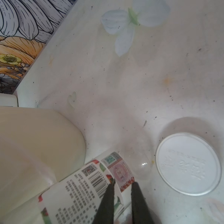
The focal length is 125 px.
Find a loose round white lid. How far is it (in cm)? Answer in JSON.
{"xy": [188, 165], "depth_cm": 14.3}
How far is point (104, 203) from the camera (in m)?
0.073
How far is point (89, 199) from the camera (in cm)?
11.1
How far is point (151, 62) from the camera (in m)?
0.174
